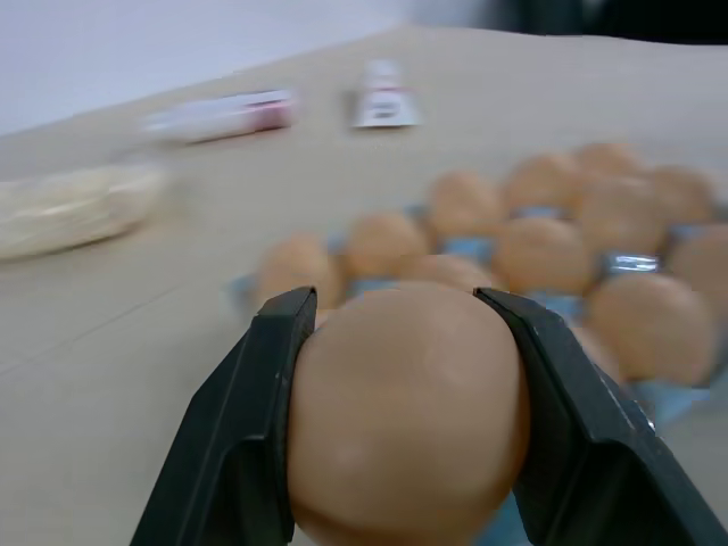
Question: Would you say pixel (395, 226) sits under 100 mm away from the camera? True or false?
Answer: false

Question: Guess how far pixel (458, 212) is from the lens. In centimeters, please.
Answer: 20.4 cm

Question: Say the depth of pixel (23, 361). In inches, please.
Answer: 9.0 in

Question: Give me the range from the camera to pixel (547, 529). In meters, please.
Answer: 0.062 m

